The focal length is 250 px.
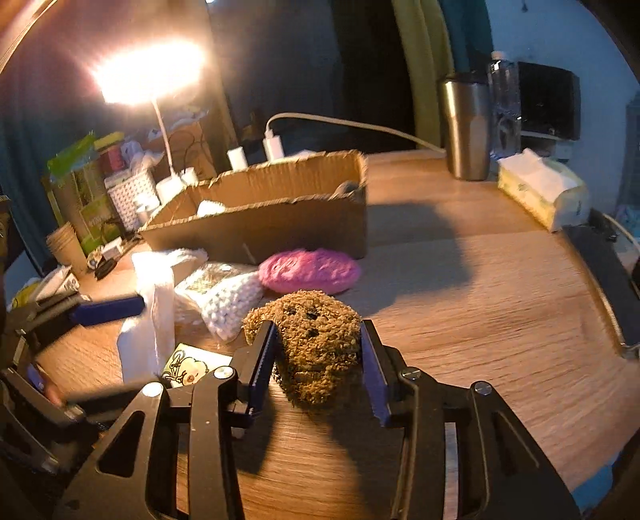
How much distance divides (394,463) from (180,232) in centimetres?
26.1

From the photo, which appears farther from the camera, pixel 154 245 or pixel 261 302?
pixel 154 245

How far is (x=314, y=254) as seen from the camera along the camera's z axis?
0.183 m

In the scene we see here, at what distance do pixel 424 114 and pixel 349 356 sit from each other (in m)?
0.929

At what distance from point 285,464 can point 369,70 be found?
1.015 meters

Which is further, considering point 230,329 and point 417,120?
point 417,120

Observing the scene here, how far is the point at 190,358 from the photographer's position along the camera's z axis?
13.8cm

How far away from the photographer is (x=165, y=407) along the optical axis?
59mm

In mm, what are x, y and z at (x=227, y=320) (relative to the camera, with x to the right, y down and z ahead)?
(-64, 43, 167)

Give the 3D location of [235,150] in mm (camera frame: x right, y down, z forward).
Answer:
(-156, -214, 423)

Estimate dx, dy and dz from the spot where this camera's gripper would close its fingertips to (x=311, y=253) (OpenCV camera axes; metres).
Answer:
(-0.005, -0.043, 0.054)

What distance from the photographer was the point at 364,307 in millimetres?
177

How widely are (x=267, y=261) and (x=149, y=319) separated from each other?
103 mm

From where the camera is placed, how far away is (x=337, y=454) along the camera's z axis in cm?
9.9

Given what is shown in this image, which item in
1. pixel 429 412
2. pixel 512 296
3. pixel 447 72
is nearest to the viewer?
pixel 429 412

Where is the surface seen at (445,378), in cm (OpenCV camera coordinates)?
(7.6, 6.8, 11.8)

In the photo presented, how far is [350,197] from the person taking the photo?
7.03 inches

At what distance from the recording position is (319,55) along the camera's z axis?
60.0 centimetres

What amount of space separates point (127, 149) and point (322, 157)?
424mm

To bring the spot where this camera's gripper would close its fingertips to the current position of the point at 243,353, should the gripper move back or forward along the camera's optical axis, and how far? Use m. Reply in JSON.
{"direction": "back", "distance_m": 0.034}

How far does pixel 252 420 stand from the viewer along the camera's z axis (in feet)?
0.217

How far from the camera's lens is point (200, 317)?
0.188m

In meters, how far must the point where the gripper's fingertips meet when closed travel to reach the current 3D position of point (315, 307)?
0.013

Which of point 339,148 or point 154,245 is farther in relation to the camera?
point 339,148

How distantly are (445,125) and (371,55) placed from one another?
2.139ft

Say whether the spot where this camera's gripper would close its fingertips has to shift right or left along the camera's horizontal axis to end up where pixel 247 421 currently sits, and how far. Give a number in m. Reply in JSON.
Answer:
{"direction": "left", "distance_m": 0.023}

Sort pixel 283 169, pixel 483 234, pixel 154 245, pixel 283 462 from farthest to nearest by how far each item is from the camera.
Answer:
pixel 283 169 → pixel 154 245 → pixel 483 234 → pixel 283 462
